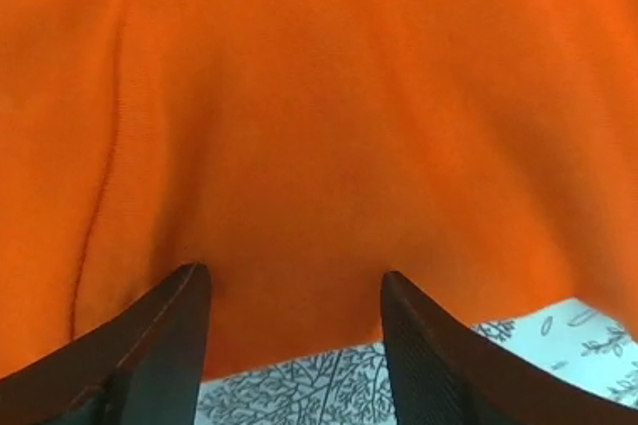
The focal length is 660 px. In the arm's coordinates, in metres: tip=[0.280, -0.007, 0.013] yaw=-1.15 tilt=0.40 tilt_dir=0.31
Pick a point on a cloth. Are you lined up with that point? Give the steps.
Cloth: pixel (501, 49)
Where the gripper would land: (290, 280)
Gap right in the picture ~ 0.041 m
Gap up in the picture ~ 0.053 m
Picture right, in the arm's axes = (cos(yaw), sin(yaw)) = (cos(-1.15), sin(-1.15)) = (0.408, -0.913)
Picture up, in the arm's axes = (-sin(yaw), cos(yaw)) = (0.913, 0.408)
Move = gap right * picture right + gap up * picture up = 0.041 * (0.408, -0.913) + 0.053 * (0.913, 0.408) = (0.065, -0.016) m
Target = tip + move = (0.280, -0.007) + (0.065, -0.016) = (0.345, -0.023) m
Length of the move = sqrt(0.065**2 + (-0.016)**2) = 0.067 m
Lined up (within 0.02 m)? 0.067 >= 0.02, so no
